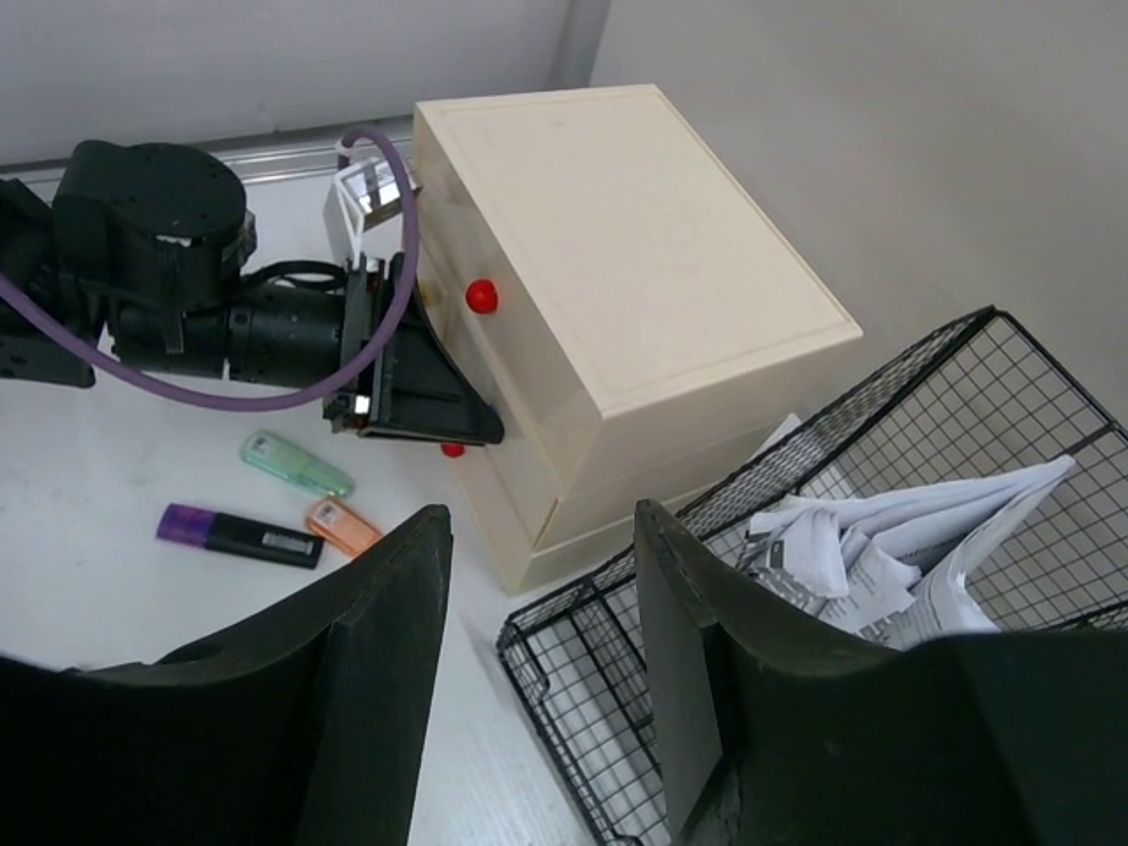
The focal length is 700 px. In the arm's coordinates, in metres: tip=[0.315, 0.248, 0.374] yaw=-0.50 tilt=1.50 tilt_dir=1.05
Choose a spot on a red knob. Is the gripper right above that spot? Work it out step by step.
Red knob: pixel (480, 291)
Going straight down, the gripper lands at: (469, 668)
Gap right in the picture ≈ -0.007 m
Gap up in the picture ≈ 0.207 m
Picture right, in the arm's axes = (cos(yaw), sin(yaw)) = (cos(-0.50), sin(-0.50)) = (0.878, -0.479)
Picture up, in the arm's axes = (-sin(yaw), cos(yaw)) = (0.479, 0.878)
Move = gap right * picture right + gap up * picture up = -0.007 * (0.878, -0.479) + 0.207 * (0.479, 0.878) = (0.093, 0.185) m
Target = tip + move = (0.315, 0.248) + (0.093, 0.185) = (0.408, 0.433) m
Distance to move = sqrt(0.093^2 + 0.185^2) = 0.207 m
Lined up (within 0.02 m)? 0.207 >= 0.02, so no
